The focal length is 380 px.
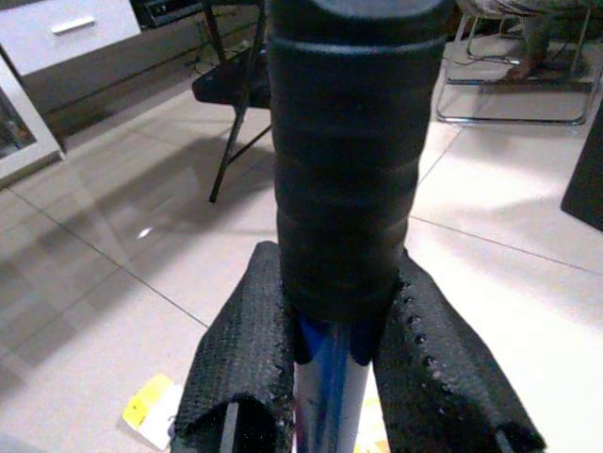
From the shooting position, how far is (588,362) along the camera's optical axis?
2.108 ft

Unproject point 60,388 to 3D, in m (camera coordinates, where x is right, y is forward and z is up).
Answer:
(-0.484, 0.753, -0.330)

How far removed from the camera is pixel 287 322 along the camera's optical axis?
6.5cm

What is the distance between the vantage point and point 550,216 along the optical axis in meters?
0.907

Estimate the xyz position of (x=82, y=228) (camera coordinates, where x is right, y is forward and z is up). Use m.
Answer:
(-0.674, 1.152, -0.020)

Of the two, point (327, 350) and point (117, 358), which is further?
point (117, 358)

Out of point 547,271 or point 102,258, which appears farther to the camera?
point 102,258

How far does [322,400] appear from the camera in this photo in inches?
3.43

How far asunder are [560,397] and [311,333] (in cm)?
72.2

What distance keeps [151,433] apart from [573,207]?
1.003m

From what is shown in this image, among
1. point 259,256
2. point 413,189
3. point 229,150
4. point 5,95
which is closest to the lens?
point 413,189

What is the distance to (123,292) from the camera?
923mm

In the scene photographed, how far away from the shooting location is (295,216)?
0.061 m

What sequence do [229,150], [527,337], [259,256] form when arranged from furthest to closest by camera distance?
[229,150] → [527,337] → [259,256]

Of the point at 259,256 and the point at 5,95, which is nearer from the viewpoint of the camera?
the point at 259,256

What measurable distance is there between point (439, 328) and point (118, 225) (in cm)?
122.4

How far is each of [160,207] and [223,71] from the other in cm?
46.9

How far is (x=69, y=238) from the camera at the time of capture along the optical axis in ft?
3.689

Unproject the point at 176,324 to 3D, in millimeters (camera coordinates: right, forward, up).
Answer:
(-277, 828, -223)

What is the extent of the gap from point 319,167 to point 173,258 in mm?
997

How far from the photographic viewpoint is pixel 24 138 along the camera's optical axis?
1.441 meters

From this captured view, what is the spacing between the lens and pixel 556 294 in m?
0.750

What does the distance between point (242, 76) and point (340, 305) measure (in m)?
0.938
